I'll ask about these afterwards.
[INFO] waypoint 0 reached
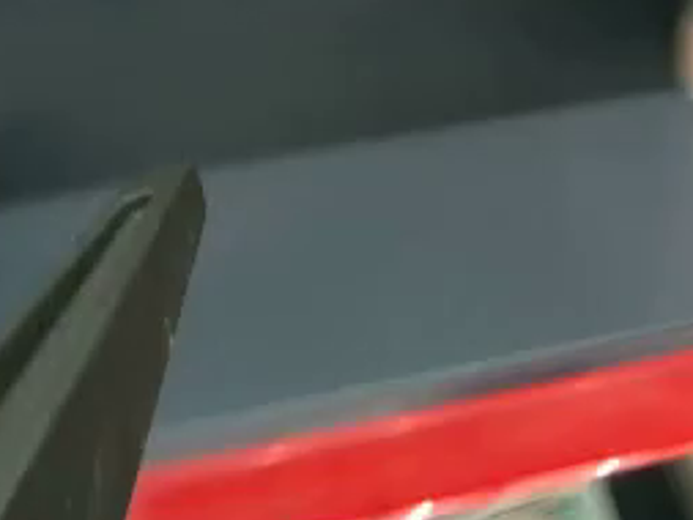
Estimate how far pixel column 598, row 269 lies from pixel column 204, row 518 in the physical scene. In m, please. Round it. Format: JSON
{"estimate_m": 0.17}
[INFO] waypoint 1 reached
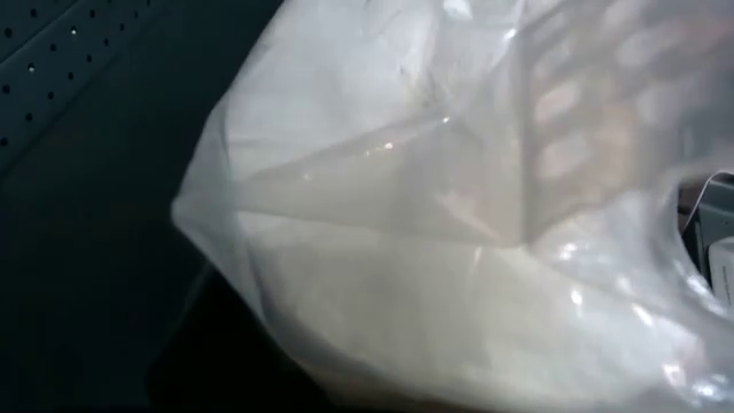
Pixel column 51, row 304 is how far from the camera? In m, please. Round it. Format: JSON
{"estimate_m": 0.23}
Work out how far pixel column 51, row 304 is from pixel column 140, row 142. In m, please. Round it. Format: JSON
{"estimate_m": 0.13}
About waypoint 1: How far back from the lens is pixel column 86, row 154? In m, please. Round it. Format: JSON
{"estimate_m": 0.28}
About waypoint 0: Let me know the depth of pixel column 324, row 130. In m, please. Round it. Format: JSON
{"estimate_m": 0.44}
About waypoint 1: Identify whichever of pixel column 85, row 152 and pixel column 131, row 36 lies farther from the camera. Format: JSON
{"estimate": "pixel column 131, row 36"}
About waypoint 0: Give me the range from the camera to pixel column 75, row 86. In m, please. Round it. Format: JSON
{"estimate_m": 0.50}
